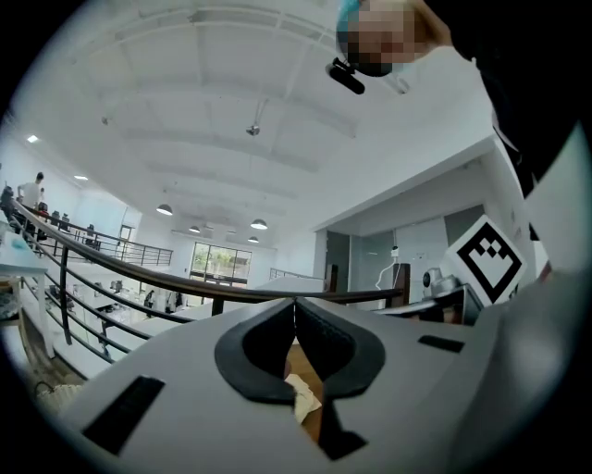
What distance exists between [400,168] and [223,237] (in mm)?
7067

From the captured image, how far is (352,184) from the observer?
7.174 feet

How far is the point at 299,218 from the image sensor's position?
4470mm

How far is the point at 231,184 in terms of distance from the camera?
13.830 feet

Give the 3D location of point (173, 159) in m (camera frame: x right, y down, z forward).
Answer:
(-3.613, -2.189, 3.103)

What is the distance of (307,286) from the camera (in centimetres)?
244.2

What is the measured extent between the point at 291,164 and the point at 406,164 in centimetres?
257.8

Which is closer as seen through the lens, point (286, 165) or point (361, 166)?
point (361, 166)

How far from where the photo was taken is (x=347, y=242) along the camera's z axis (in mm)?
4167

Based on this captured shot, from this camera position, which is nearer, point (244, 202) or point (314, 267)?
point (314, 267)

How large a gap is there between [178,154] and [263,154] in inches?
99.15

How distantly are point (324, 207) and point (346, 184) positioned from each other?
2.618ft

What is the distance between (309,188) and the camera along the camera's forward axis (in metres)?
4.01

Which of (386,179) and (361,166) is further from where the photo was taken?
(361,166)

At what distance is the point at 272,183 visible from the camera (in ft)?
13.78

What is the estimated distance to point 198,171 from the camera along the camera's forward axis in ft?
12.18

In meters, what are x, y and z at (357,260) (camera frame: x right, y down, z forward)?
(1.989, 0.877, 4.137)
